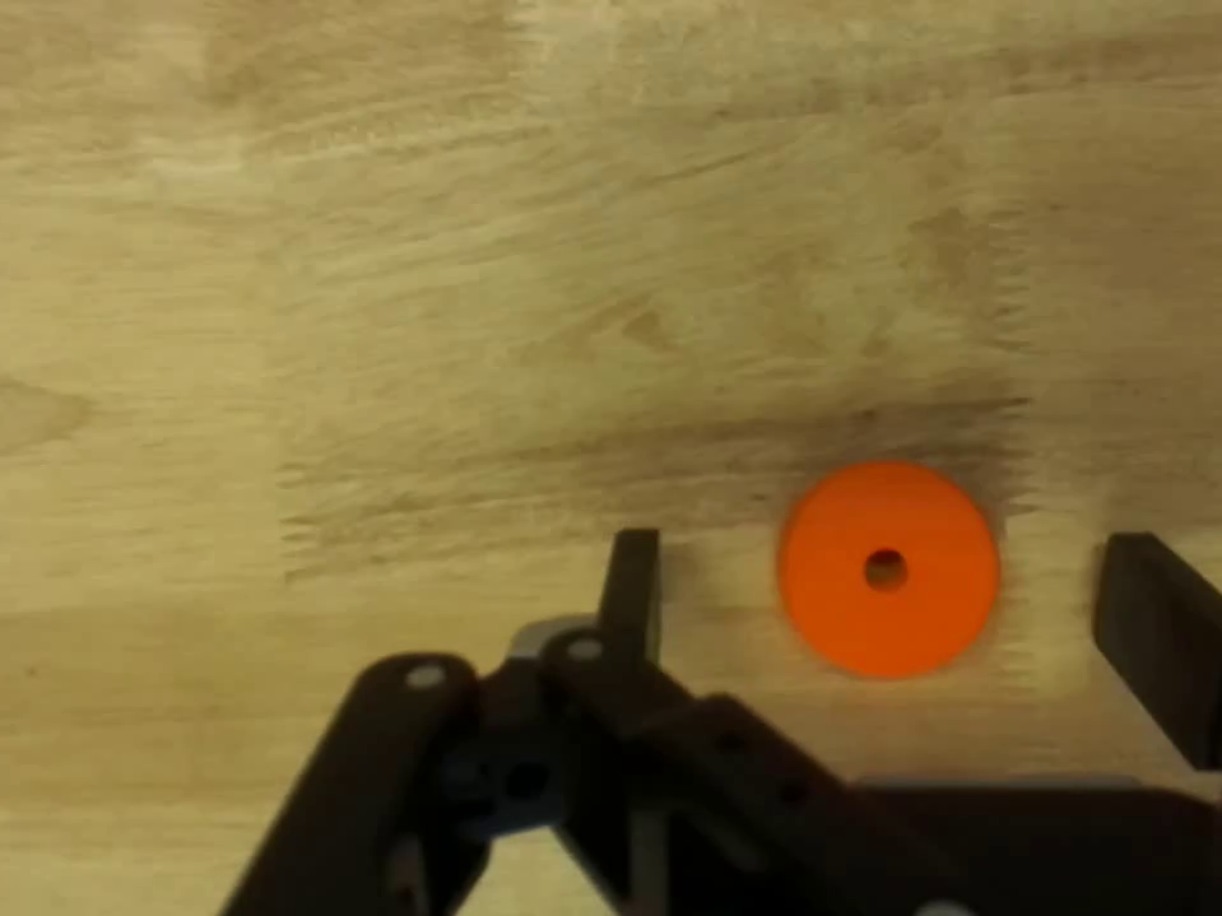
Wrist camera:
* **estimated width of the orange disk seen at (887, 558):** 37 mm
